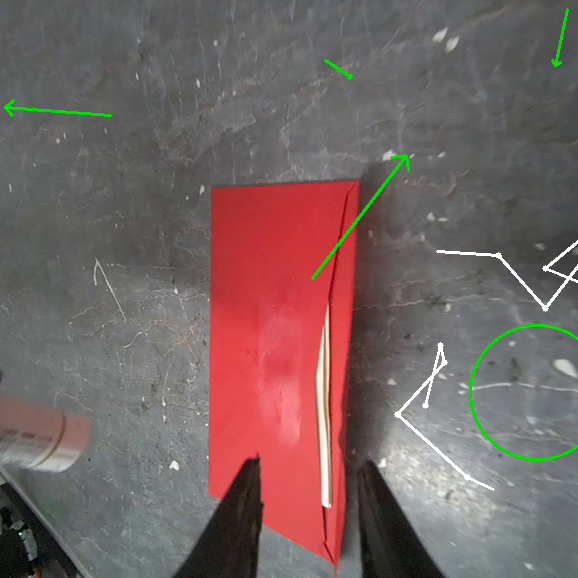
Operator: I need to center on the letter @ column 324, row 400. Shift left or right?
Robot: Right.
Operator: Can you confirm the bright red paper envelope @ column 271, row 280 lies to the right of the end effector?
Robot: No.
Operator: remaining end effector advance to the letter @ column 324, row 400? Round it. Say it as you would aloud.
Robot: Three inches.
